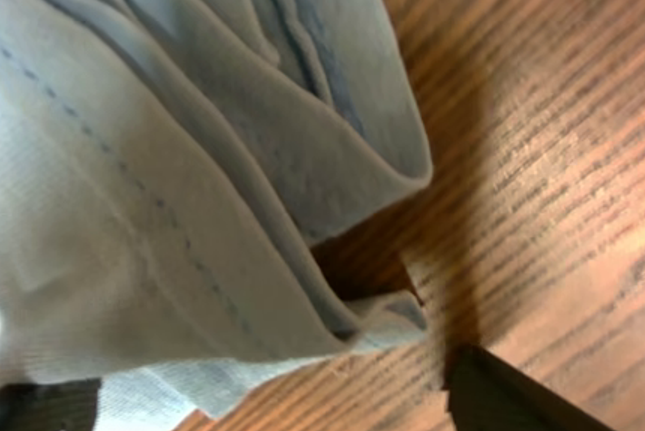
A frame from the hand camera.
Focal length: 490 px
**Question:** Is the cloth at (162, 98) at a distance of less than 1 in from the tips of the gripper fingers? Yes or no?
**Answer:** No

